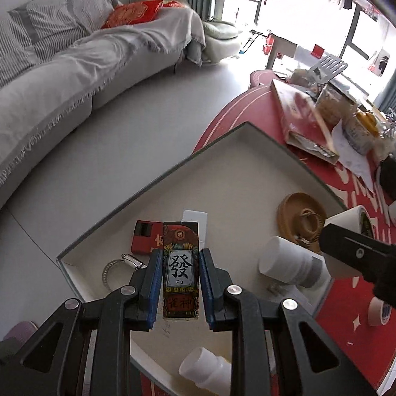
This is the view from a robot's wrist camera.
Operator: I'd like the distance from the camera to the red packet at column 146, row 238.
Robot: 17 centimeters
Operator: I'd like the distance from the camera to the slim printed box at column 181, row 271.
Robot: 11 centimeters
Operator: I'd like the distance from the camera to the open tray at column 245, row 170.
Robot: 24 centimeters
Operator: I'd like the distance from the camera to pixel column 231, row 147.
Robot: 26 centimeters
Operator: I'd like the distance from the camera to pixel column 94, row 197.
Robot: 67 centimeters
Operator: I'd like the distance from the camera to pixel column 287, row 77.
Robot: 67 centimeters
